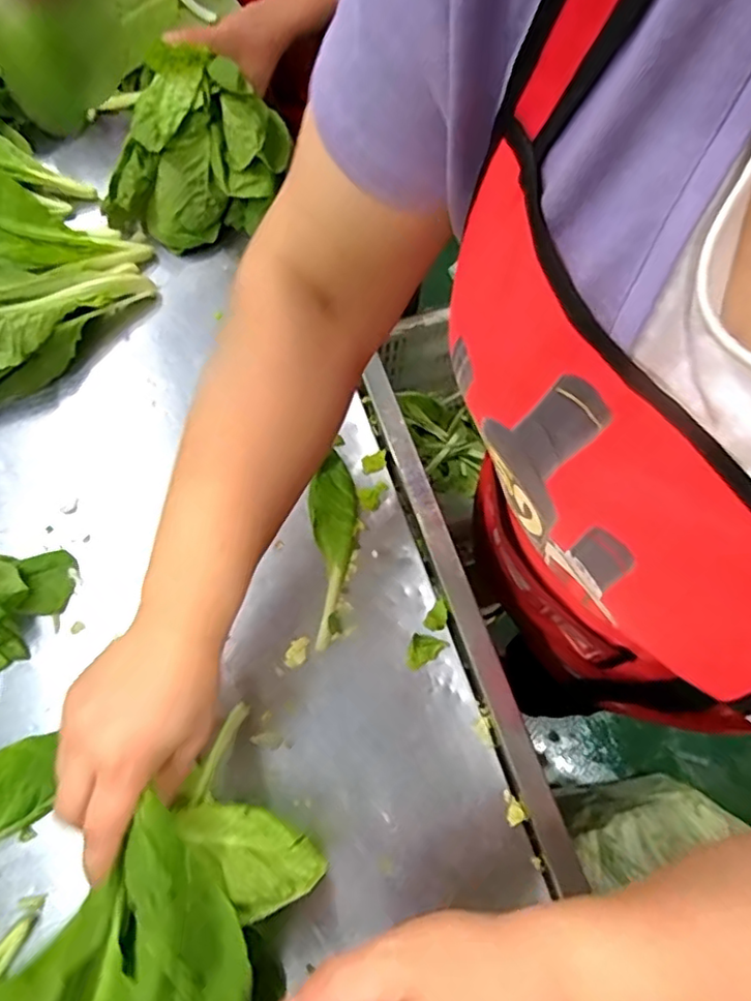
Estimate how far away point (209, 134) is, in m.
0.547
